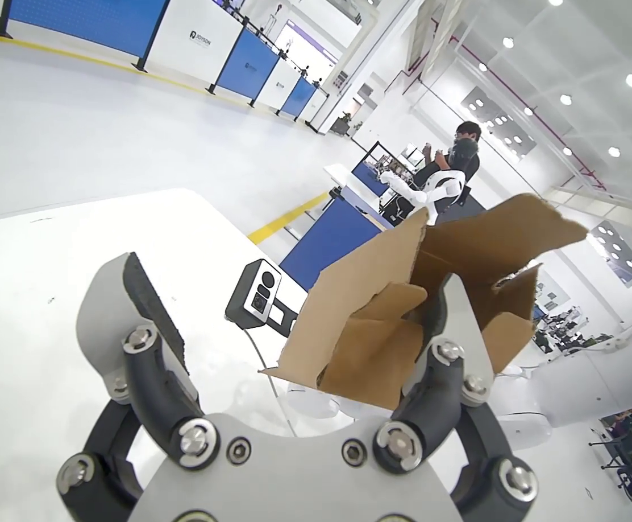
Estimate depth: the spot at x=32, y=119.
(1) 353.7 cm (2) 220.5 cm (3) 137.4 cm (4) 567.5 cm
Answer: (3) 137.4 cm
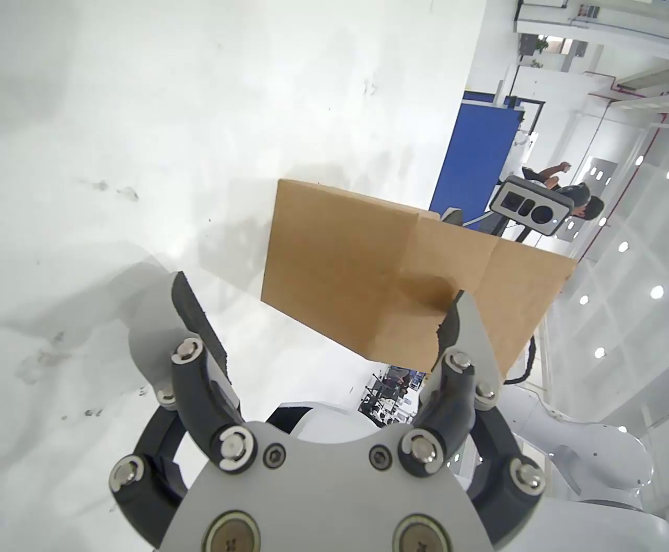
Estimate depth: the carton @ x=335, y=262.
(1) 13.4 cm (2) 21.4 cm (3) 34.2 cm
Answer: (1) 13.4 cm
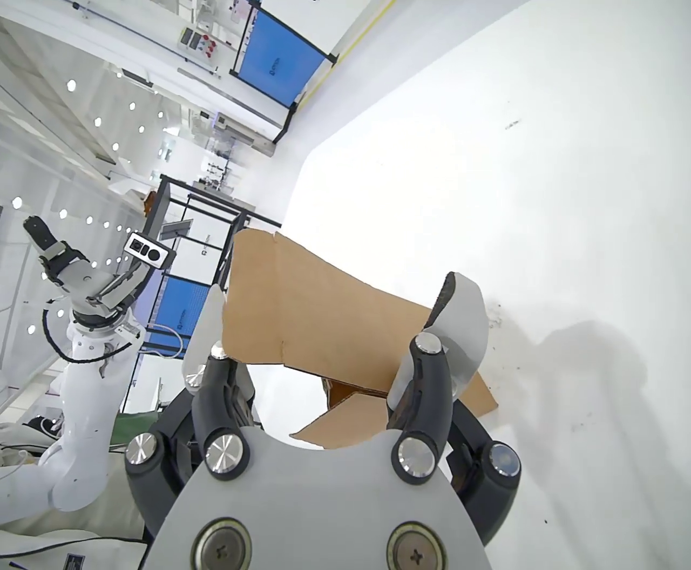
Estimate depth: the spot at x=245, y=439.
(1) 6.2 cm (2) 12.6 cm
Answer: (1) 6.2 cm
